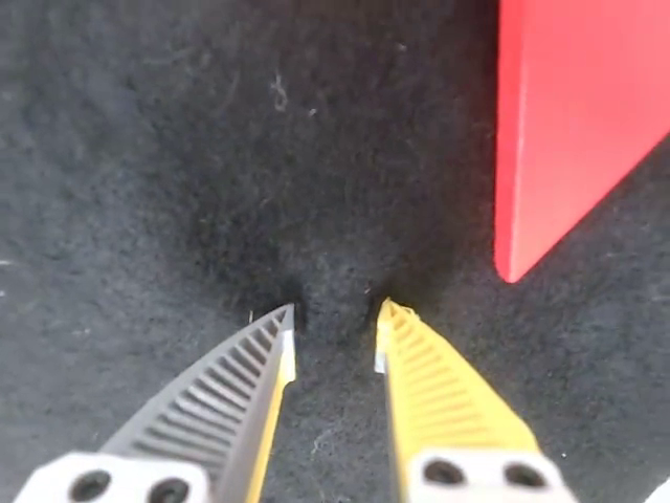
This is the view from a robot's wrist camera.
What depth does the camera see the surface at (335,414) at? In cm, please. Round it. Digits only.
14
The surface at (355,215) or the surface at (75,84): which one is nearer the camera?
surface at (75,84)
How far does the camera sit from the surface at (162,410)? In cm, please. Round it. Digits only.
9
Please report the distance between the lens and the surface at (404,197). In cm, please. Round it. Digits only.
11
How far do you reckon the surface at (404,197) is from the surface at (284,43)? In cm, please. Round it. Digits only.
4
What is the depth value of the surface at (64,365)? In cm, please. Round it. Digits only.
11
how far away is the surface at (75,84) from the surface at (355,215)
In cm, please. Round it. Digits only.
6
